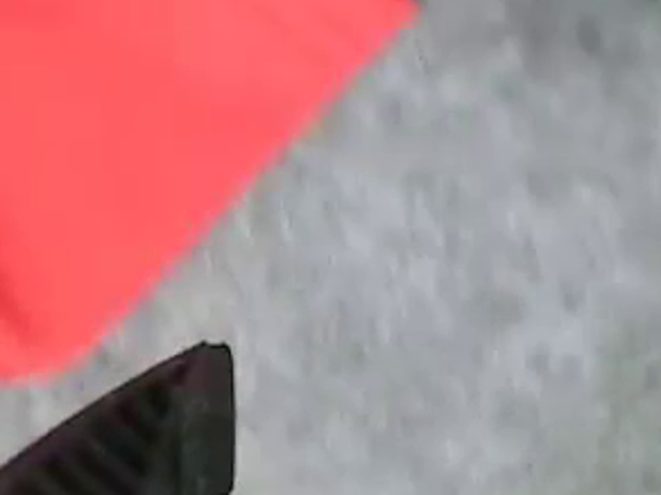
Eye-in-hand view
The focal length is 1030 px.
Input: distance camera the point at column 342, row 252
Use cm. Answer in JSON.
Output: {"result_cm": 20.4}
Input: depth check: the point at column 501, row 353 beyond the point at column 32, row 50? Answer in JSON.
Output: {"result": true}
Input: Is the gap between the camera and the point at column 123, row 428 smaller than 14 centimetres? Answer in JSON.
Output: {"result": true}
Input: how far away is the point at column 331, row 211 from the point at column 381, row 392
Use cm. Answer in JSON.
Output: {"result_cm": 4.5}
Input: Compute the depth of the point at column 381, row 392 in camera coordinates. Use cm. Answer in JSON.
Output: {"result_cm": 22.1}
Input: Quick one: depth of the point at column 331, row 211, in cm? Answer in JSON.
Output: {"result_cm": 20.0}
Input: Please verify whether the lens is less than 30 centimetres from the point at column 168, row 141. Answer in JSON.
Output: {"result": true}
